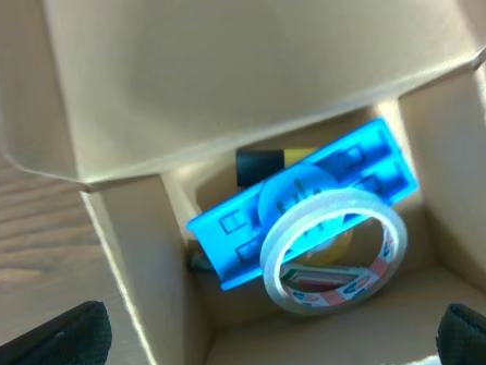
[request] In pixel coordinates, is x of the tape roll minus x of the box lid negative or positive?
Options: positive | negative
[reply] positive
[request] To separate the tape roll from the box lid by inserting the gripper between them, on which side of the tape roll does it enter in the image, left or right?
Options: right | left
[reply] left
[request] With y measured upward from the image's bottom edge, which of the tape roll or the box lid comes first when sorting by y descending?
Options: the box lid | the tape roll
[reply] the box lid
